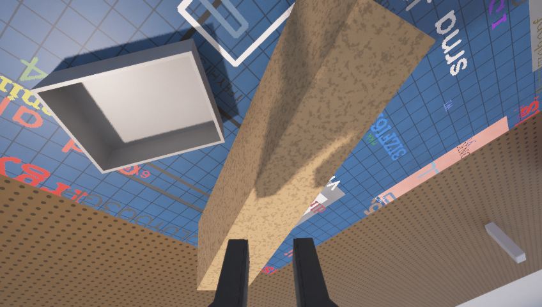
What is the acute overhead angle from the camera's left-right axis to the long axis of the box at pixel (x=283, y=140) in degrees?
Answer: 65
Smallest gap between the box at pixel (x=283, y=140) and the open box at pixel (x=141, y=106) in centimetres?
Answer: 1.5
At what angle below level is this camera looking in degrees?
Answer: 49
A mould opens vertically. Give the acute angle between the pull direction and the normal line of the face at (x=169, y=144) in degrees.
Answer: 90
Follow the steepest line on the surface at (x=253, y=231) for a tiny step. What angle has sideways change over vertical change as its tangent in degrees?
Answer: 90
